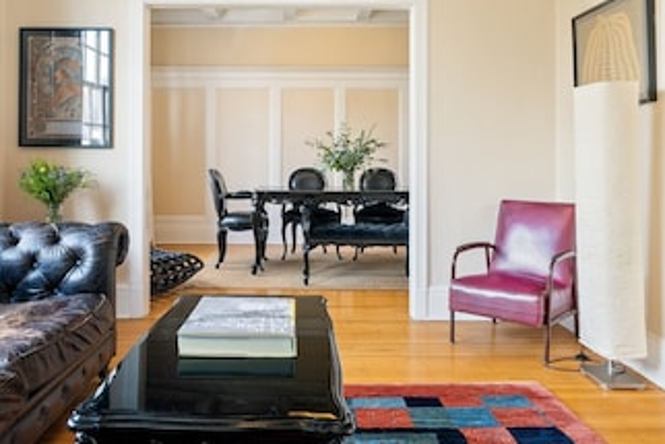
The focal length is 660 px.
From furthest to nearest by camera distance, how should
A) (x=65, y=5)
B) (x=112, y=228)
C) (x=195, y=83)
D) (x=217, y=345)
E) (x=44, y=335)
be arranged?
(x=195, y=83) → (x=65, y=5) → (x=112, y=228) → (x=44, y=335) → (x=217, y=345)

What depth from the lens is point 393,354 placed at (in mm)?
3904

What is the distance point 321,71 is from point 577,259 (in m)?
5.38

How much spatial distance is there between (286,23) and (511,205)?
192 inches

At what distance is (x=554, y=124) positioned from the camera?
467 cm

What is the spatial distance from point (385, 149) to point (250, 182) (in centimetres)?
182

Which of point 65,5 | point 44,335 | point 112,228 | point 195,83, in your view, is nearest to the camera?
point 44,335

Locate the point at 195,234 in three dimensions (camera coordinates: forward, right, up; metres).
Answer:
(8.62, -1.83, -0.14)

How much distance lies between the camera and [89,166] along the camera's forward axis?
14.9 ft

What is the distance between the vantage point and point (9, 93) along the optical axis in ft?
14.7

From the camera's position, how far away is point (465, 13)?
4.55m

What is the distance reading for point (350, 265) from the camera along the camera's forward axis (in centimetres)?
704

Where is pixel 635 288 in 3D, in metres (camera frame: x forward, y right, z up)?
(3.35, 1.48, -0.31)

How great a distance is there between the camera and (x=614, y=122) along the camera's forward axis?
129 inches

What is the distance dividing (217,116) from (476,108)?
461cm

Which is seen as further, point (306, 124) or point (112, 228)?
point (306, 124)

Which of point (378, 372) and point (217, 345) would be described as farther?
point (378, 372)

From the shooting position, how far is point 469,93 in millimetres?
4609

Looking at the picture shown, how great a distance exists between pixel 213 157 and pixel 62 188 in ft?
14.3

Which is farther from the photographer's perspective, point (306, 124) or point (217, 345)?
point (306, 124)

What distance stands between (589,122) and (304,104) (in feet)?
17.9

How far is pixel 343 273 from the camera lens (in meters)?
6.52

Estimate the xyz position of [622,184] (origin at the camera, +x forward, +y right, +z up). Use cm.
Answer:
(331, 142, 20)
